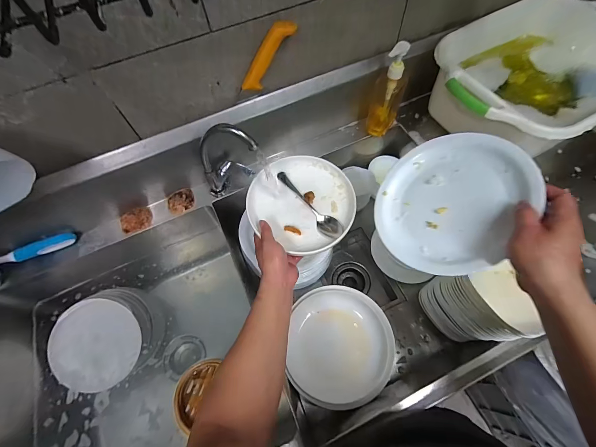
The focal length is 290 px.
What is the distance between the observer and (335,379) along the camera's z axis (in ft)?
2.022

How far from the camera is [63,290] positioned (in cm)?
74.2

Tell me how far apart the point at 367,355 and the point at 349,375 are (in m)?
0.058

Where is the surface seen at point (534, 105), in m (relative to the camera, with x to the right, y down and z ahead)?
(0.538, -0.267, 0.651)

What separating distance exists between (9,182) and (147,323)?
16.48 inches

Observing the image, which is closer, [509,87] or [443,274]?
[443,274]

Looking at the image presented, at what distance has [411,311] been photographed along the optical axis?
2.511ft

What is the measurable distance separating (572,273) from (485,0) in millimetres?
679

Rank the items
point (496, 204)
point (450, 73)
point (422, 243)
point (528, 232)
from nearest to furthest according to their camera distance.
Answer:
point (528, 232) → point (496, 204) → point (422, 243) → point (450, 73)

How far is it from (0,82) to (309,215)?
1.754 feet

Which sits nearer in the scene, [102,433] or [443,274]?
[443,274]

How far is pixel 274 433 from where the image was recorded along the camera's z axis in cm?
48.3

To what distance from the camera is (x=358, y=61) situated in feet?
2.125

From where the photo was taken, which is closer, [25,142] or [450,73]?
[25,142]

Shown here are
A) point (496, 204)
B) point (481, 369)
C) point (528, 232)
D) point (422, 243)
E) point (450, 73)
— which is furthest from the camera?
point (450, 73)

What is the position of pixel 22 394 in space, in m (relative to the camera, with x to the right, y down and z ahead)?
(-0.582, 0.360, 0.606)

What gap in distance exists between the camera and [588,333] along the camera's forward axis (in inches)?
11.67

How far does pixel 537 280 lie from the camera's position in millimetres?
334

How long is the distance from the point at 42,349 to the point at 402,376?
87.0 cm

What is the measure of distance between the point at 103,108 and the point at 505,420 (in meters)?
1.584

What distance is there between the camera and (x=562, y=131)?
20.36 inches

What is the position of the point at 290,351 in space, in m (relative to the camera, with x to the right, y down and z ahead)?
(-0.017, 0.285, 0.638)

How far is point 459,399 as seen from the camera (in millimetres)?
1253
